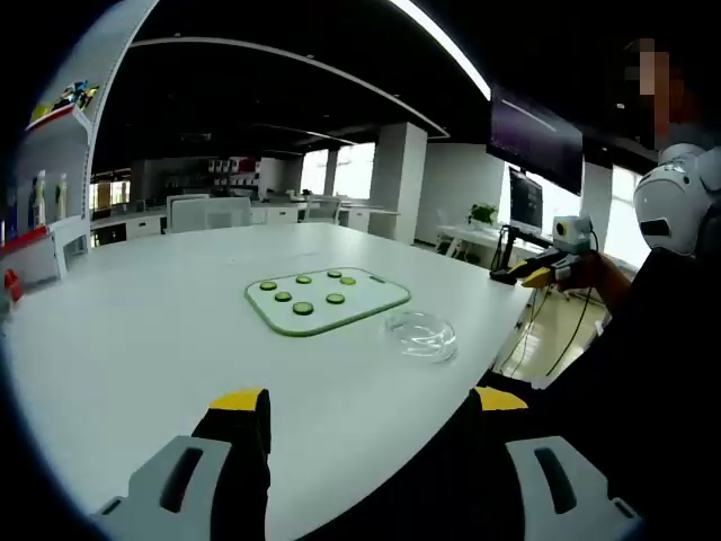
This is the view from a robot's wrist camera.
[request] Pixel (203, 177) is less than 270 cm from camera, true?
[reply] no
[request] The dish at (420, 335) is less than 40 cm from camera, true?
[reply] yes
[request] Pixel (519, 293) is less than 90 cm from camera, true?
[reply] yes
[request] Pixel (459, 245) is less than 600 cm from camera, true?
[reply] yes
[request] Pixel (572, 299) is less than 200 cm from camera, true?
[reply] no
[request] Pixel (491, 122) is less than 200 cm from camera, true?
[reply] yes
